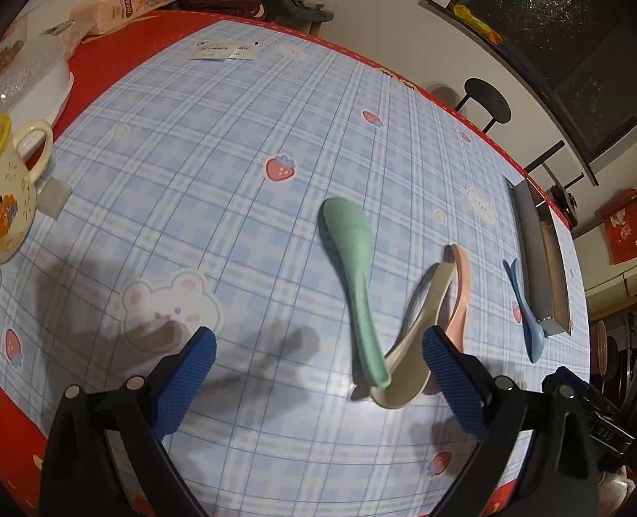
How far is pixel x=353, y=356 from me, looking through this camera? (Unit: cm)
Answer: It's about 17.0 centimeters away.
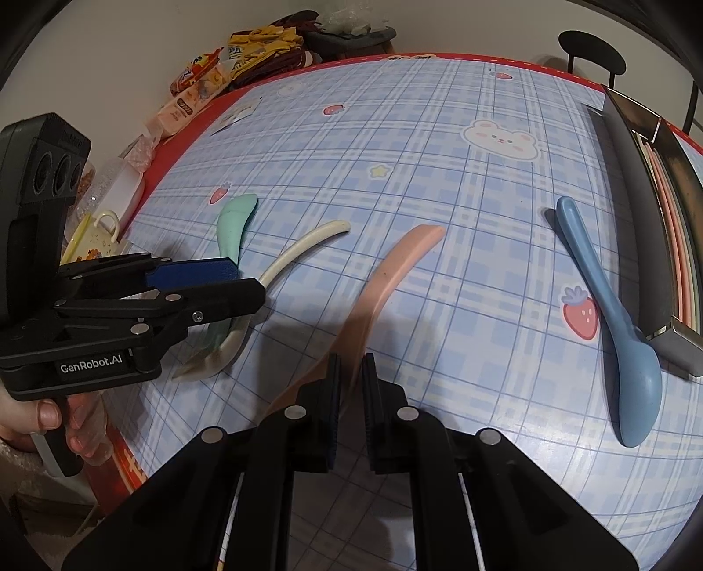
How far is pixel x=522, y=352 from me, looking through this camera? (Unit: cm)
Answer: It's about 10.9 centimeters away.
